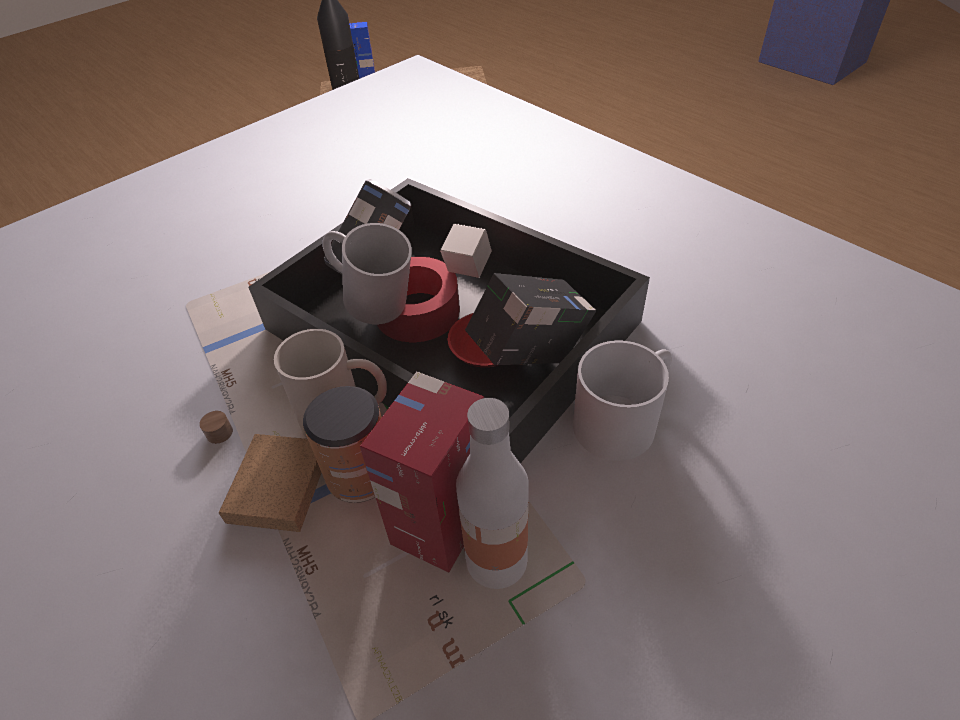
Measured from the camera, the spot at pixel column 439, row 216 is 967 millimetres away.
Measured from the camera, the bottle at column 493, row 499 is 512 millimetres away.
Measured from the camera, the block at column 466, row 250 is 816 millimetres away.
